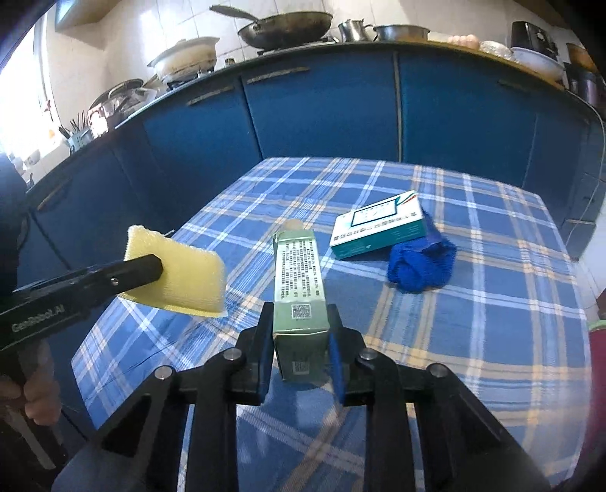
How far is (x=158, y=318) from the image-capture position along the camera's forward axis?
21.3 cm

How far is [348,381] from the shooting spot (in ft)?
0.224

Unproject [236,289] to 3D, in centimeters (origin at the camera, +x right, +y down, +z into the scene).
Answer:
(-6.4, 3.9, 22.4)

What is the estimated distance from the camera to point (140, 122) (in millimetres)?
544

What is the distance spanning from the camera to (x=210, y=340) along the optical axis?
0.184m

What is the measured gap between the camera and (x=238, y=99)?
49.5 centimetres

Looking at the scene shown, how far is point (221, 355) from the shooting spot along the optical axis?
75 millimetres

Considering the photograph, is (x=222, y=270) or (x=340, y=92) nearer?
(x=222, y=270)

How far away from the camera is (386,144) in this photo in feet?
1.727

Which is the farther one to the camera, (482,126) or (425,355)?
(482,126)

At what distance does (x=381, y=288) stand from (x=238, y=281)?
0.463 ft

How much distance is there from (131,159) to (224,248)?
2.324 ft

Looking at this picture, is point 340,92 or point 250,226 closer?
point 250,226

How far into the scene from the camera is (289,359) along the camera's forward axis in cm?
10.5

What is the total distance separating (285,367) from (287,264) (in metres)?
0.056

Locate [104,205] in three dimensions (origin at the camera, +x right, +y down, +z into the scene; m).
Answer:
(-0.681, -0.156, 0.580)

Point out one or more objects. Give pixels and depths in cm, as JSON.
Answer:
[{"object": "crumpled blue cloth", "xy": [420, 268], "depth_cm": 17.0}, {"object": "teal-and-white box", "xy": [378, 226], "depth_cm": 19.4}, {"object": "sponge", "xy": [189, 280], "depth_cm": 15.3}, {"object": "long green carton", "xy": [299, 273], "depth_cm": 12.3}]

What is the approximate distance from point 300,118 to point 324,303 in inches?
21.49
